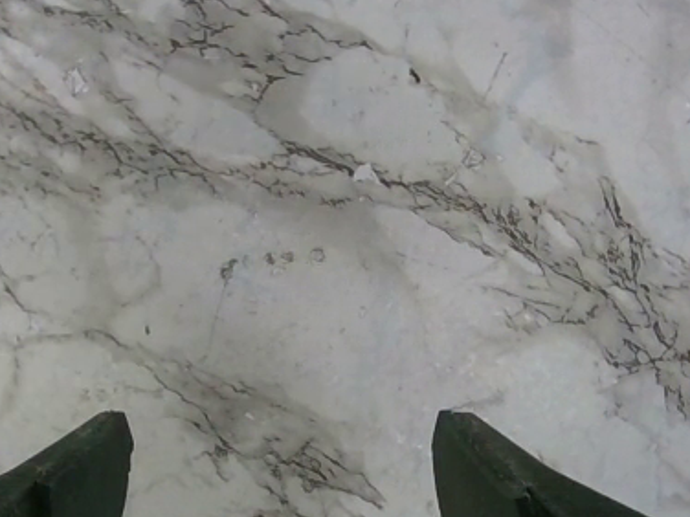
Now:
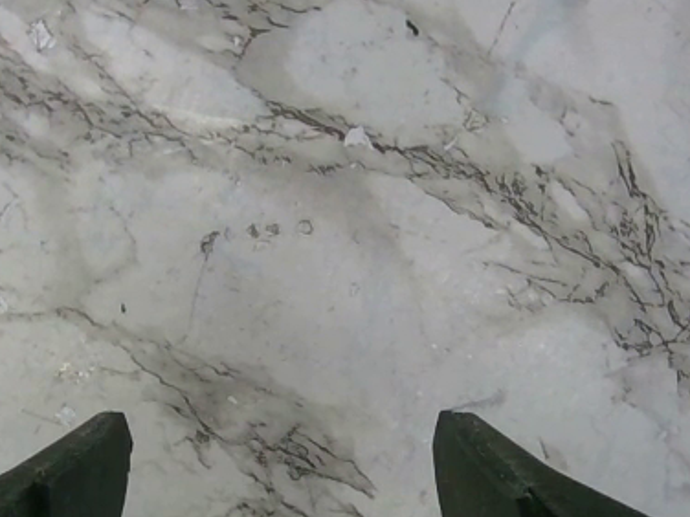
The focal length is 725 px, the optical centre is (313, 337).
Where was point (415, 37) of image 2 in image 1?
[417, 84]
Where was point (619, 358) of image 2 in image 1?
[610, 375]
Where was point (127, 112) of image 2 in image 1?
[154, 151]
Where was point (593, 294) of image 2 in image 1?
[584, 316]
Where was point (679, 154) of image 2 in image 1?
[660, 188]
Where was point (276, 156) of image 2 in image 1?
[290, 190]
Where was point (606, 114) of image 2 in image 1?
[592, 152]
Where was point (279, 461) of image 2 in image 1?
[293, 473]
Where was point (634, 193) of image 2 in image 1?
[619, 223]
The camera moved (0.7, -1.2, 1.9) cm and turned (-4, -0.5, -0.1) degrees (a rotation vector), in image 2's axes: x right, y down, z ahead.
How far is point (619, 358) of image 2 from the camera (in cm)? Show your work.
In image 1: (610, 375)
Lens distortion: small
Without the rotation = (610, 375) rotated by (4, 0.5, 0.1) degrees = (617, 325)
Disparity in y = 325 - 358 = -33 px
Pixels from centre = 325 - 337 = -12 px
Depth = (focal length × move down - pixels from centre × move ahead) / disparity = (725 × (-1.2) - (-12) × 1.9) / (-33) = (-870 - (-22.8)) / (-33) = -847.2 / (-33) = 25.7 cm
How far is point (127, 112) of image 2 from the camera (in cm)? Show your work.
In image 1: (154, 151)
Lens distortion: small
Without the rotation = (154, 151) rotated by (4, 0.5, 0.1) degrees = (158, 96)
Disparity in x = 158 - 127 = 31 px
Pixels from centre = 158 - 313 = -155 px
Depth = (focal length × move right - pixels from centre × move ahead) / disparity = (725 × 0.7 - (-155) × 1.9) / 31 = (507.5 - (-294.5)) / 31 = 802 / 31 = 25.9 cm
